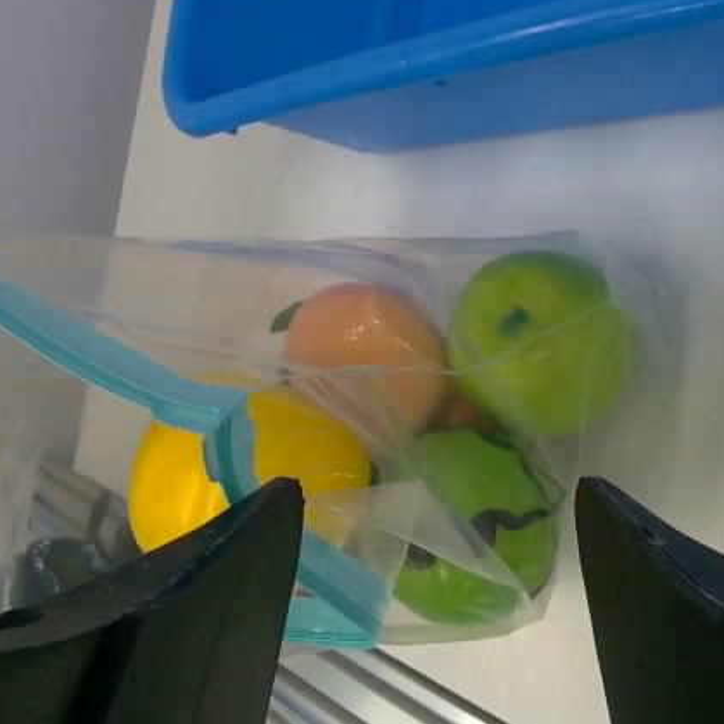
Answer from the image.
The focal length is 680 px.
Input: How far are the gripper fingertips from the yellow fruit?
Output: Approx. 0.069m
